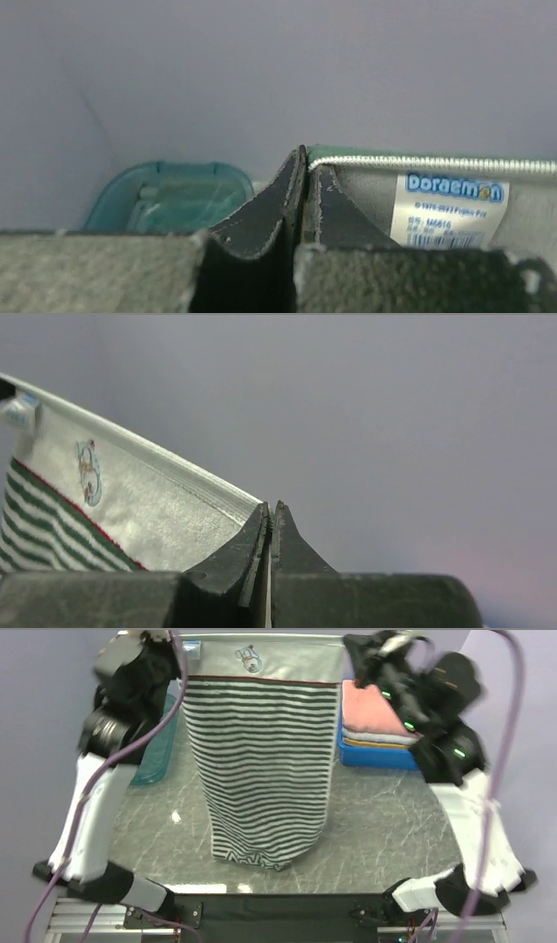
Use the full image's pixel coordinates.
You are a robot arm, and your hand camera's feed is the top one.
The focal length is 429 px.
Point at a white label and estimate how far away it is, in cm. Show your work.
Position in the image: (452, 208)
Endpoints: (393, 208), (502, 217)
Apparent size = √((502 - 393)² + (217 - 208)²) = 109 px
Actual size ≈ 3.5 cm
Distance = focal length × actual size / apparent size = 429 × 3.5 / 109 = 13.8 cm
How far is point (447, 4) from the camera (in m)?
0.51
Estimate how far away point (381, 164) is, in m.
0.13
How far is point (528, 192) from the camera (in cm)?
13.4
